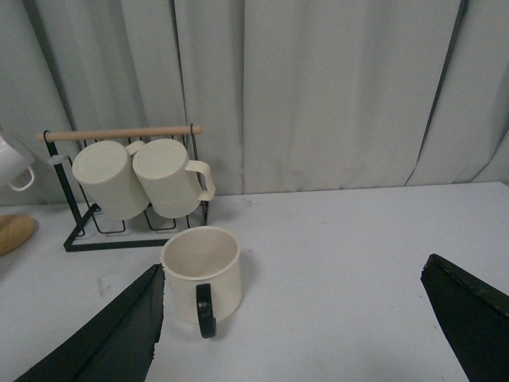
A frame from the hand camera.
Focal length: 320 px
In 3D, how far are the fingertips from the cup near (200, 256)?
35.6 cm
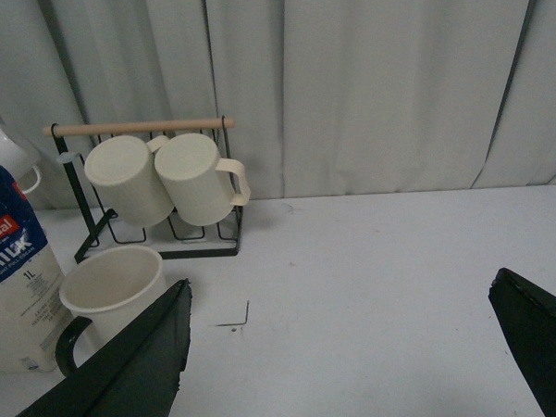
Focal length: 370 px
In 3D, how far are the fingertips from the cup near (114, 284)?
38.1 cm
